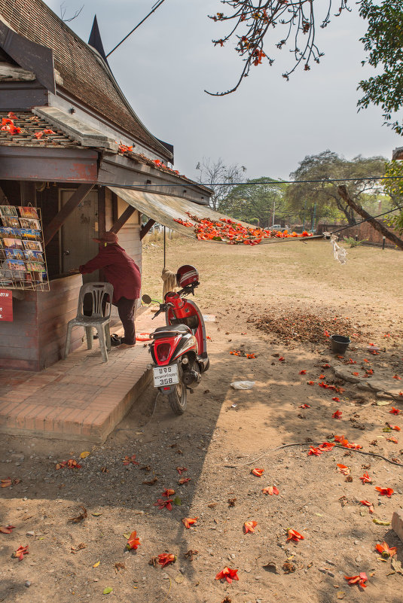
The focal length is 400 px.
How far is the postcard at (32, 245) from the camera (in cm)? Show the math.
Opposite edges: (23, 244), (42, 247)
Real size ≈ 22.2 cm
Size in the image = √((42 - 23)² + (247 - 244)²) = 19 px
Distance = focal length · real size / size in the image = 400 · 22.2 / 19 = 467.4 cm
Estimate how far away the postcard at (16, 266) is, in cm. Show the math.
Opposite edges: (3, 264), (25, 265)
Real size ≈ 24.9 cm
Size in the image = √((25 - 3)² + (265 - 264)²) = 22 px
Distance = focal length · real size / size in the image = 400 · 24.9 / 22 = 452.7 cm
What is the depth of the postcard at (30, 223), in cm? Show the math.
Opposite edges: (19, 222), (40, 225)
Real size ≈ 23.3 cm
Size in the image = √((40 - 19)² + (225 - 222)²) = 21 px
Distance = focal length · real size / size in the image = 400 · 23.3 / 21 = 443.8 cm
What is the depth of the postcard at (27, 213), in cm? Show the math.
Opposite edges: (18, 211), (38, 213)
Real size ≈ 21.5 cm
Size in the image = √((38 - 18)² + (213 - 211)²) = 20 px
Distance = focal length · real size / size in the image = 400 · 21.5 / 20 = 430.0 cm
